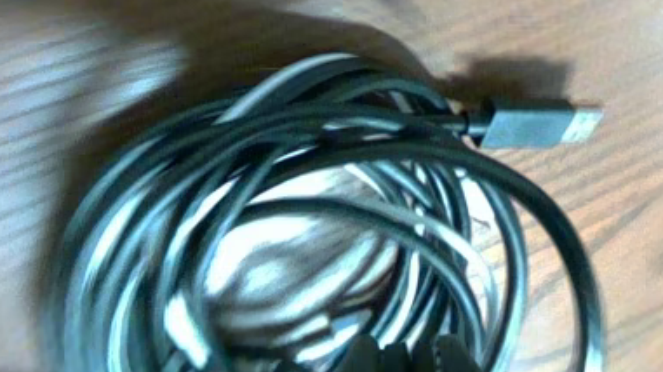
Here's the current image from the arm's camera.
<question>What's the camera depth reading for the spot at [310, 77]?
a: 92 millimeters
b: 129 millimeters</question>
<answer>b: 129 millimeters</answer>
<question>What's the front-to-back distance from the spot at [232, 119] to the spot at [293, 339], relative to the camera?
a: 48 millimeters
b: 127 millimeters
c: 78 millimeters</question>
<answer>a: 48 millimeters</answer>
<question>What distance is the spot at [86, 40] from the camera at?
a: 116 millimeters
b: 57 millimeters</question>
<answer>a: 116 millimeters</answer>
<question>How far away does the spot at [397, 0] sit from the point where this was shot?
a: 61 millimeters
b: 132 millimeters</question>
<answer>b: 132 millimeters</answer>
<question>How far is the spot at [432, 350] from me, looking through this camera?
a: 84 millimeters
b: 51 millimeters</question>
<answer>a: 84 millimeters</answer>
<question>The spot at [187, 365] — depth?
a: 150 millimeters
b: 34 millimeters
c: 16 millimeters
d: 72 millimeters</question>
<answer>a: 150 millimeters</answer>
